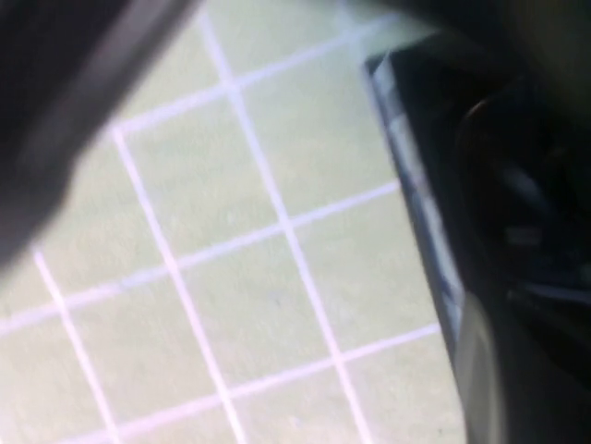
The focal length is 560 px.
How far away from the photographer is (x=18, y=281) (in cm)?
18.7

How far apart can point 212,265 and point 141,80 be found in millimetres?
63

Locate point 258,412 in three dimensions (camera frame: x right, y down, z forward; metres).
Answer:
(-0.012, 0.059, 0.186)

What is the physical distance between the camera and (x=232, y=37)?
0.572 ft

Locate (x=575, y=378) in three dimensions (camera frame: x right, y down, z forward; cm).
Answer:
(4.1, 2.1, 8.2)

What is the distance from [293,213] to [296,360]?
0.158ft

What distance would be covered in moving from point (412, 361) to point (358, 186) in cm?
5.9

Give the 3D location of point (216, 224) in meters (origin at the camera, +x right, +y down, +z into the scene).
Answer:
(-0.025, -0.003, 0.180)

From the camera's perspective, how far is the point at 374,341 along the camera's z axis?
0.181 metres

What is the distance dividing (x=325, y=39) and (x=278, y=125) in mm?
30

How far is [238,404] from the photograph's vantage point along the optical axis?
186mm

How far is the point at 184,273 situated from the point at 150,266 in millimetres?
11

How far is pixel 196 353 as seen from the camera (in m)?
0.185

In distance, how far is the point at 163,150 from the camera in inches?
7.06

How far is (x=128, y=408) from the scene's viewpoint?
189 millimetres

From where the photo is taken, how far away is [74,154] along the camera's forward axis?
0.181 meters

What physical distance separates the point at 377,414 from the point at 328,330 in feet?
0.105

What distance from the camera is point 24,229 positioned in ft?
0.606
